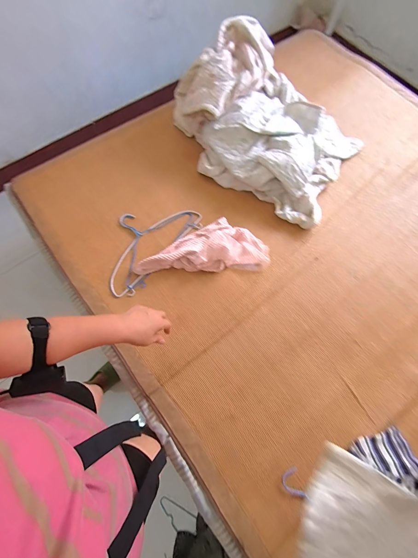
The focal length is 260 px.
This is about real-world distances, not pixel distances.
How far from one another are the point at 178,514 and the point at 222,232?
44.37 inches

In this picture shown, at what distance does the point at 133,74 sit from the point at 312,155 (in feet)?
4.084

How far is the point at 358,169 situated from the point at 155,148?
877 millimetres

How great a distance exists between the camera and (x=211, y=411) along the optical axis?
782 millimetres

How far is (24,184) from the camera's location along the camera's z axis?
1.000 metres

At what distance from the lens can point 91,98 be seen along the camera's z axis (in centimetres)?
150.5

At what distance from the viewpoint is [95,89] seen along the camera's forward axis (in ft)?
4.876

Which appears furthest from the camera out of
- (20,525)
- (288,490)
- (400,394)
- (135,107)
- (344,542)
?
(135,107)

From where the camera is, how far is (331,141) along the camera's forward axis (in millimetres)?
1064

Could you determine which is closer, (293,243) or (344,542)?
(344,542)

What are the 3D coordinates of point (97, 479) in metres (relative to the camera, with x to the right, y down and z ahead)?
(-0.142, 0.255, 0.333)

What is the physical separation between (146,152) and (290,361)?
3.209ft

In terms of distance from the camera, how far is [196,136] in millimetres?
1113

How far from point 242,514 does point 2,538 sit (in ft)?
2.359

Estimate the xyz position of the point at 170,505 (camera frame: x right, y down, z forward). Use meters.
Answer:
(-0.158, 0.920, 1.063)

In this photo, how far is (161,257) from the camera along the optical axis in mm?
881

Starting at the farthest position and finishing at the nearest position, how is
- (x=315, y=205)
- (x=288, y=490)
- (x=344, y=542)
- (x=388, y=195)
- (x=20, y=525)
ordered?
(x=388, y=195)
(x=315, y=205)
(x=288, y=490)
(x=344, y=542)
(x=20, y=525)

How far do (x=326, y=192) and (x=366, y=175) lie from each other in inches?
8.80

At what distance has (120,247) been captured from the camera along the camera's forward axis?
3.106 ft

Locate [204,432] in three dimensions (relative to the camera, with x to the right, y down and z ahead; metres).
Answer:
(-0.013, 0.448, 0.766)

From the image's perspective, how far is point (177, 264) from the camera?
3.019 feet

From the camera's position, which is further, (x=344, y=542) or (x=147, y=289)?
(x=147, y=289)

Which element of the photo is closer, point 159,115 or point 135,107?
point 159,115
